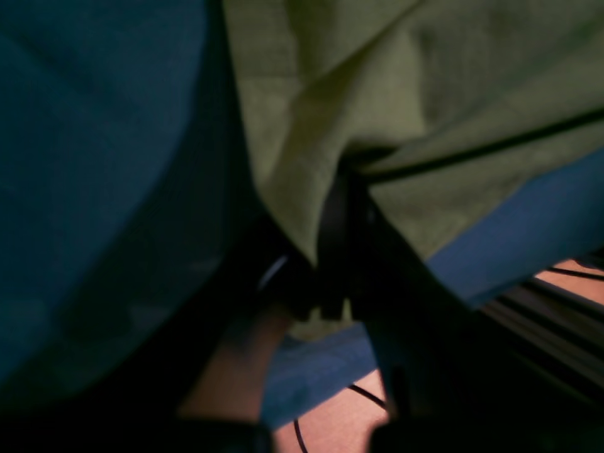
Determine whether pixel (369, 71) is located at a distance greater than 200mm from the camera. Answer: nope
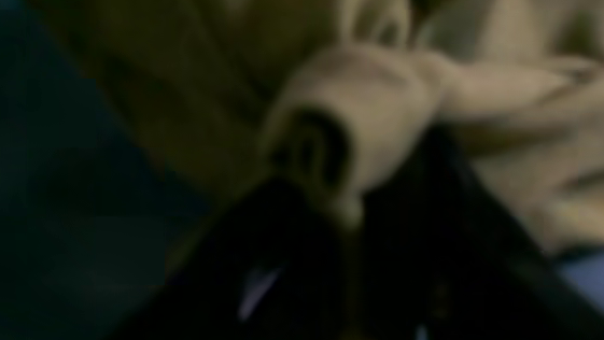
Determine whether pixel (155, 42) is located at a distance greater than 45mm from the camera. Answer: yep
